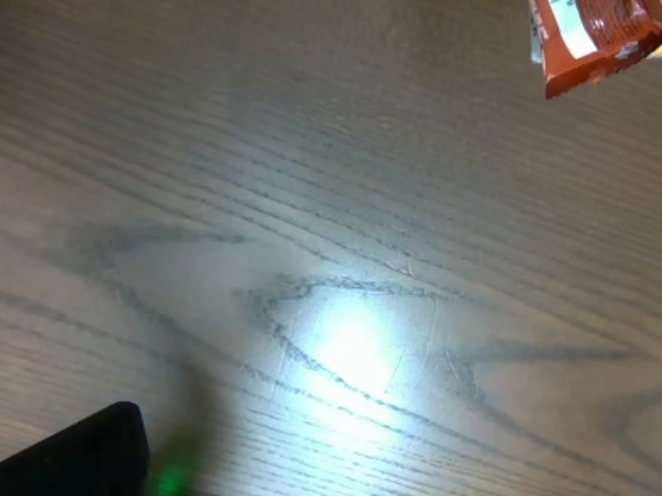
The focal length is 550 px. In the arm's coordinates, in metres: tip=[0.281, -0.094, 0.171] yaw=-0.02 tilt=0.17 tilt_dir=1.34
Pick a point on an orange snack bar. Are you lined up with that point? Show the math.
Orange snack bar: pixel (602, 26)
Where the gripper would land: (390, 203)
Error right in the picture ~ 0.075 m
Error up in the picture ~ 0.078 m
Picture right, in the arm's axes = (cos(yaw), sin(yaw)) = (cos(-0.02), sin(-0.02)) = (1.000, -0.020)
Picture up, in the arm's axes = (-sin(yaw), cos(yaw)) = (0.020, 1.000)
Move = error right * picture right + error up * picture up = 0.075 * (1.000, -0.020) + 0.078 * (0.020, 1.000) = (0.077, 0.076) m
Target = tip + move = (0.281, -0.094) + (0.077, 0.076) = (0.358, -0.018) m
Length of the move = sqrt(0.077**2 + 0.076**2) = 0.108 m
Lined up (within 0.02 m)? 0.108 >= 0.02, so no
